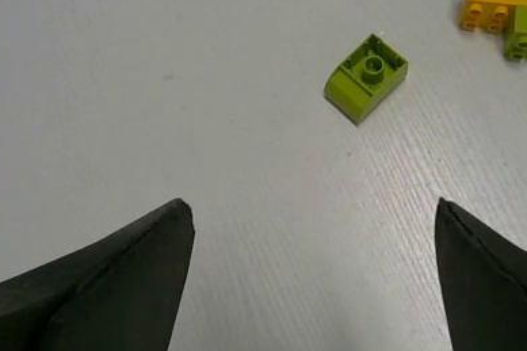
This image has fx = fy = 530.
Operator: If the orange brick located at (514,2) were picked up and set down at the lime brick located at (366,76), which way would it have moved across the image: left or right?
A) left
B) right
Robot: A
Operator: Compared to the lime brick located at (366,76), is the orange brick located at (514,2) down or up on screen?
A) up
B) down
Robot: A
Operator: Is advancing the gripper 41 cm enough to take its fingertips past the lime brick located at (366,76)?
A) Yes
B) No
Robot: A
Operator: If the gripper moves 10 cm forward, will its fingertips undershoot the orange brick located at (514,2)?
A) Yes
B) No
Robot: A
